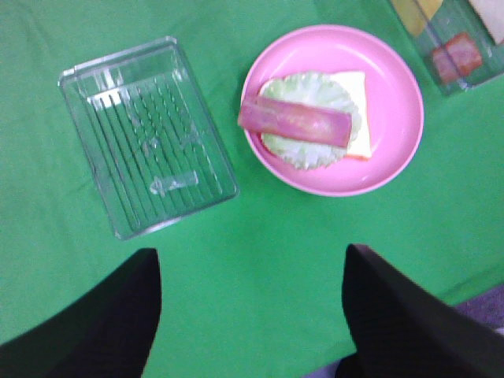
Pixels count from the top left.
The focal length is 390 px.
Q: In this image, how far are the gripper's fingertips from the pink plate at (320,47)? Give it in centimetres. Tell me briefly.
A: Distance from the fingertips to the pink plate: 40.9 cm.
